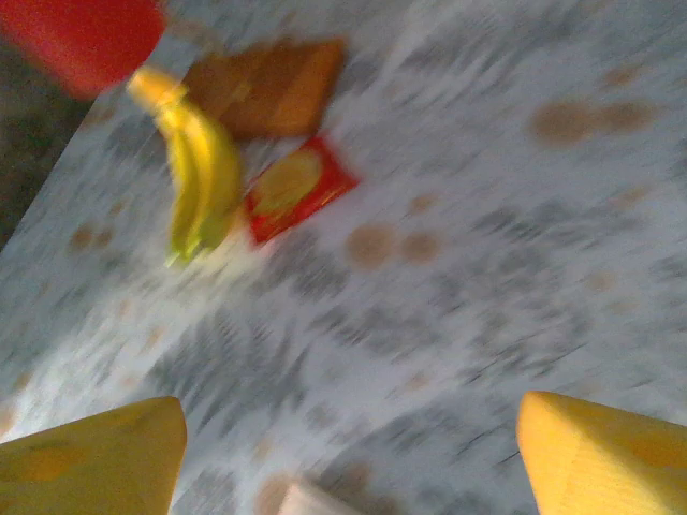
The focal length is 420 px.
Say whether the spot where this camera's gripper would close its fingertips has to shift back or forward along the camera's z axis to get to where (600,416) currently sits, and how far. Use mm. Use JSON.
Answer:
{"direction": "back", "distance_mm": 17}

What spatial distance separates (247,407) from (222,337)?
6.5 cm

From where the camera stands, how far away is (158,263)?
417mm

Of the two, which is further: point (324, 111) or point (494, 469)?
point (324, 111)

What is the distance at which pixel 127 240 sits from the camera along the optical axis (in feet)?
1.48

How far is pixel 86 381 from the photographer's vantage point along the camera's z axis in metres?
0.39

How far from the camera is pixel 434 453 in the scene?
0.837 ft

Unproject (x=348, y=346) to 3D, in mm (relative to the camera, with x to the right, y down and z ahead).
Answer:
(1, 65, 305)

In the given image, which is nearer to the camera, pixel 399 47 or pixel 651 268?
pixel 651 268

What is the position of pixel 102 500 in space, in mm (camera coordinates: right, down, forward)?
(-38, 38, 65)

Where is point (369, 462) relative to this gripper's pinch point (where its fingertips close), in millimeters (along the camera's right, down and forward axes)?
(14, 96, 173)

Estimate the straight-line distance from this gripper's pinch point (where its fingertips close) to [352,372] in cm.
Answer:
20.8

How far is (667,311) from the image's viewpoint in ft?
0.79

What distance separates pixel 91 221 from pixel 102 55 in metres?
0.29

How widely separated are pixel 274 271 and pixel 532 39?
0.985ft

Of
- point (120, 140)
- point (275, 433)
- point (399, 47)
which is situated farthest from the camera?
point (120, 140)

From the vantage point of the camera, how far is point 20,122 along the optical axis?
0.60 meters

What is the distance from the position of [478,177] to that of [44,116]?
650 mm

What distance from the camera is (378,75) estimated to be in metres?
0.41

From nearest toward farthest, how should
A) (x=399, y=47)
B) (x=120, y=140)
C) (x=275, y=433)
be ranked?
(x=275, y=433)
(x=399, y=47)
(x=120, y=140)

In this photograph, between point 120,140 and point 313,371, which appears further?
point 120,140

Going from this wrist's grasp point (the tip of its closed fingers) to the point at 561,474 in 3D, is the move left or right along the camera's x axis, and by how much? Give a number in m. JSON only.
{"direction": "right", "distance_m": 0.039}

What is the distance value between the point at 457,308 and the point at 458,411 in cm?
6.7

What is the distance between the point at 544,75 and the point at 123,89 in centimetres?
55.4

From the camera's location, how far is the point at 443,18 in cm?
41.0

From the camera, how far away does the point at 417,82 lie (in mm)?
388

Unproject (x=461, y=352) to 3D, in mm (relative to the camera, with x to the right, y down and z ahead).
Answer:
(75, 62, 274)
